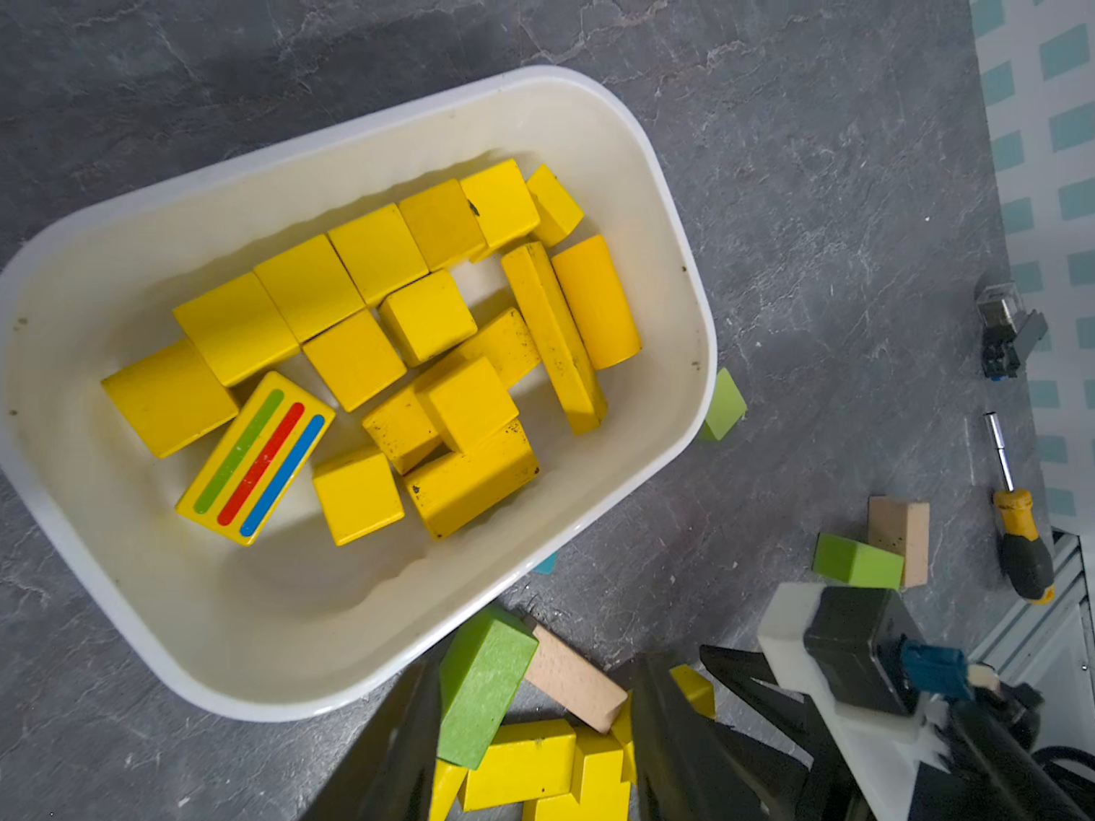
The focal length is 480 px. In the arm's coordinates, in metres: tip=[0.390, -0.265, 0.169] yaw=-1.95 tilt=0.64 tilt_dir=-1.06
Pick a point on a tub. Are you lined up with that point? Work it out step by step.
Tub: pixel (313, 675)
Spot straight below the gripper: (399, 538)
Offset right in the picture ≈ -0.038 m
Offset up in the picture ≈ -0.034 m
Picture right, in the arm's axes = (cos(yaw), sin(yaw)) = (cos(-1.95), sin(-1.95)) = (-0.370, -0.929)
Picture up, in the arm's axes = (-sin(yaw), cos(yaw)) = (0.929, -0.370)
Move = offset right · picture right + offset up · picture up = -0.038 · (-0.370, -0.929) + (-0.034) · (0.929, -0.370) = (-0.018, 0.048) m
New position = tip + move = (0.390, -0.265) + (-0.018, 0.048) = (0.372, -0.217) m
Distance to move = √((-0.018)² + 0.048²) = 0.051 m
Lined up (within 0.02 m)? 0.051 ≥ 0.02, so no
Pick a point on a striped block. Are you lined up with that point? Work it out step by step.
Striped block: pixel (257, 458)
Spot straight below the gripper: (399, 538)
Offset right in the picture ≈ -0.057 m
Offset up in the picture ≈ 0.039 m
Picture right, in the arm's axes = (cos(yaw), sin(yaw)) = (cos(-1.95), sin(-1.95)) = (-0.370, -0.929)
Picture up, in the arm's axes = (-sin(yaw), cos(yaw)) = (0.929, -0.370)
Move = offset right · picture right + offset up · picture up = -0.057 · (-0.370, -0.929) + 0.039 · (0.929, -0.370) = (0.057, 0.039) m
New position = tip + move = (0.390, -0.265) + (0.057, 0.039) = (0.447, -0.226) m
Distance to move = √(0.057² + 0.039²) = 0.069 m
Lined up (within 0.02 m)? 0.069 ≥ 0.02, so no
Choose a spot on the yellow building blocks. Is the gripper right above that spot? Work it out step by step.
Yellow building blocks: pixel (426, 323)
Spot straight below the gripper: (399, 538)
Offset right in the picture ≈ 0.005 m
Offset up in the picture ≈ 0.090 m
Picture right, in the arm's axes = (cos(yaw), sin(yaw)) = (cos(-1.95), sin(-1.95)) = (-0.370, -0.929)
Picture up, in the arm's axes = (-sin(yaw), cos(yaw)) = (0.929, -0.370)
Move = offset right · picture right + offset up · picture up = 0.005 · (-0.370, -0.929) + 0.090 · (0.929, -0.370) = (0.082, -0.038) m
New position = tip + move = (0.390, -0.265) + (0.082, -0.038) = (0.472, -0.303) m
Distance to move = √(0.082² + (-0.038)²) = 0.090 m
Lined up (within 0.02 m)? 0.090 ≥ 0.02, so no
